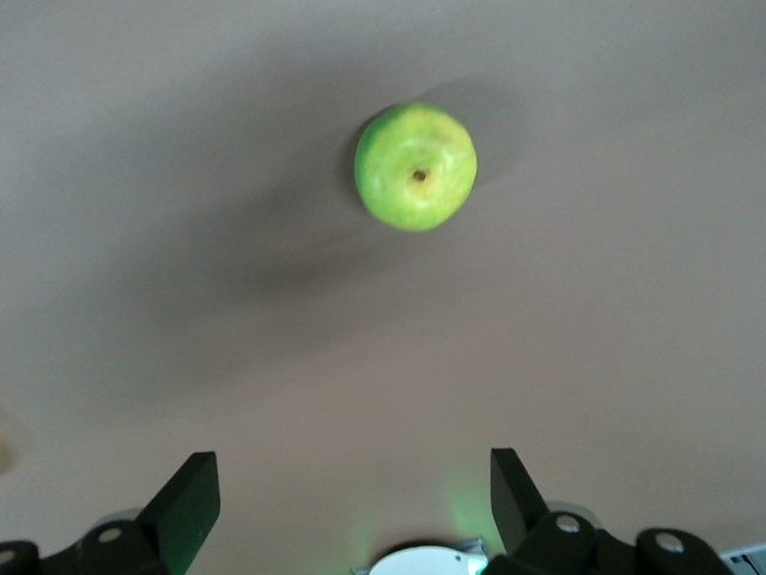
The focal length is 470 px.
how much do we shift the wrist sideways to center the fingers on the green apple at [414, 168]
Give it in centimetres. That's 3.0 centimetres to the right.
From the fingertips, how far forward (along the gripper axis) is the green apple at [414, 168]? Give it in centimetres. 13.5 centimetres or so.
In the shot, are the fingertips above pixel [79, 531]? Yes.
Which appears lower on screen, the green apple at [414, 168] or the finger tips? In the photo, the finger tips appear lower than the green apple at [414, 168].
